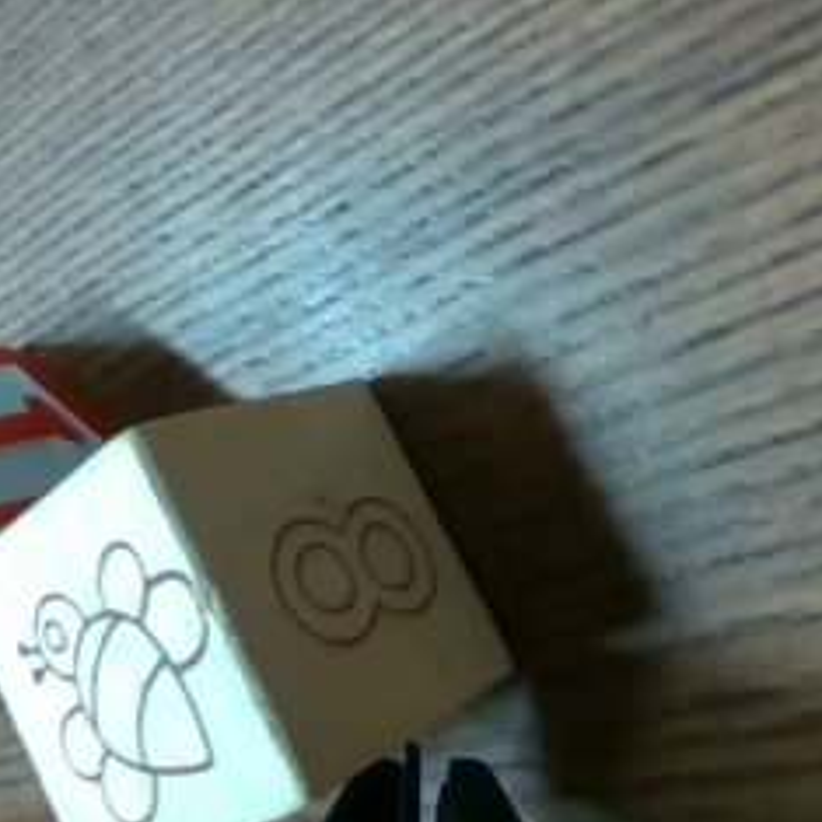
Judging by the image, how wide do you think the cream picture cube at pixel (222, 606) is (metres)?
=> 0.04 m
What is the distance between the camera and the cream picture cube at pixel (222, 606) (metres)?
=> 0.08 m
